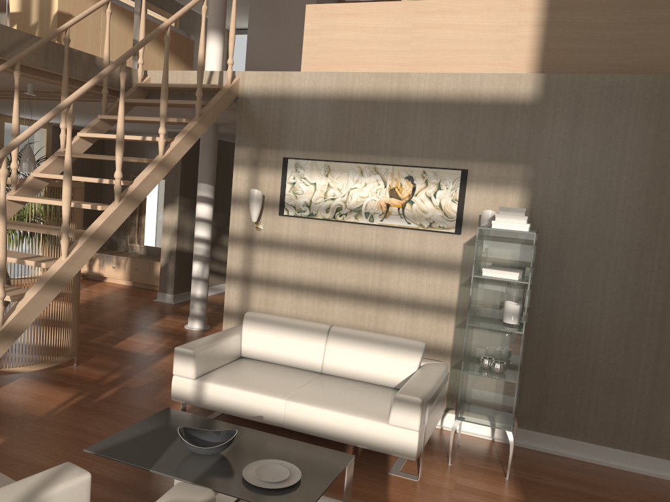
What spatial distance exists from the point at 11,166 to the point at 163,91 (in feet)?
3.93

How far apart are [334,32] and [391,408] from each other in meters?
3.11

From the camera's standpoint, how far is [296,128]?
189 inches

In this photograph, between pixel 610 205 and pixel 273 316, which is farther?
pixel 273 316

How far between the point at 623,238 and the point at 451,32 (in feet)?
6.58

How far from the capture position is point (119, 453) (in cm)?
301

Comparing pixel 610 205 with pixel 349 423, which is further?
pixel 610 205

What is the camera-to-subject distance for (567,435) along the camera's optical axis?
13.8ft

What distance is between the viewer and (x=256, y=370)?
4.22 metres

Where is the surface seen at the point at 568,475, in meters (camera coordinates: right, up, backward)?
(1.56, -1.50, -3.87)

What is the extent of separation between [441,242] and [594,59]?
1.69 m

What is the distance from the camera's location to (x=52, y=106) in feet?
20.8

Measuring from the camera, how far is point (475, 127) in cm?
429

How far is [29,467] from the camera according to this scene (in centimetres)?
338

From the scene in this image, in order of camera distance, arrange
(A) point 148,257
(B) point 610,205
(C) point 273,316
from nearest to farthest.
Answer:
(B) point 610,205 → (C) point 273,316 → (A) point 148,257

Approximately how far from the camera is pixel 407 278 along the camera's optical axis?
4549 mm

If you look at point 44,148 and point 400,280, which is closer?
point 400,280

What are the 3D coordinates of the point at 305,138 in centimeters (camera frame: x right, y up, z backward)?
(-24, 93, -479)

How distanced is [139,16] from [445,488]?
4680 mm

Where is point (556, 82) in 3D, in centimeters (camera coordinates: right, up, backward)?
(155, 119, -407)

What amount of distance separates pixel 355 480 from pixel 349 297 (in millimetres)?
1571

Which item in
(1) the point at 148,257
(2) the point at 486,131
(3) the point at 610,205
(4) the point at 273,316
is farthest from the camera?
(1) the point at 148,257

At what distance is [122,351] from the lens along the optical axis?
18.8 feet
